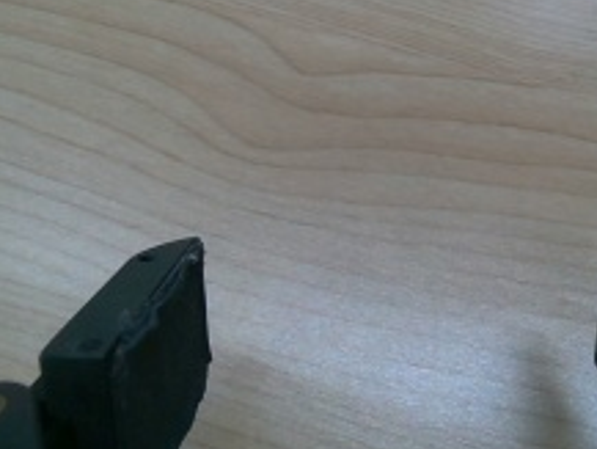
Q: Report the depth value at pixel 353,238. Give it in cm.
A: 13.2 centimetres
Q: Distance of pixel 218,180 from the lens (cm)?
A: 14.2 centimetres
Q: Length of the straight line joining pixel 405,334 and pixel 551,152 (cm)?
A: 5.7 centimetres
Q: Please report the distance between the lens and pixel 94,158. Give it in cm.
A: 14.8 centimetres
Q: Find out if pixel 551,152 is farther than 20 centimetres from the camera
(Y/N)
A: N
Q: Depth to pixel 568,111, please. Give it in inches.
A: 5.6 inches
